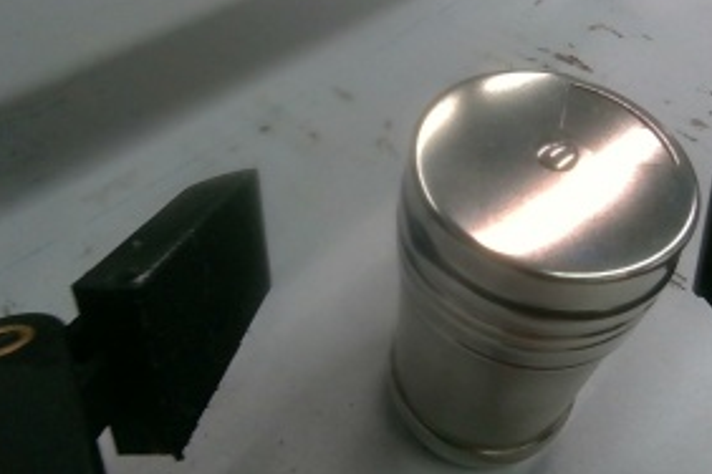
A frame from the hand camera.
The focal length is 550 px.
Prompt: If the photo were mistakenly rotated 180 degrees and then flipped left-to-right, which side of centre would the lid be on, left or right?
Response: Right

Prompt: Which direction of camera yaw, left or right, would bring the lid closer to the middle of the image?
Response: Right

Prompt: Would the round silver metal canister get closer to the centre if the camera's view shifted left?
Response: No

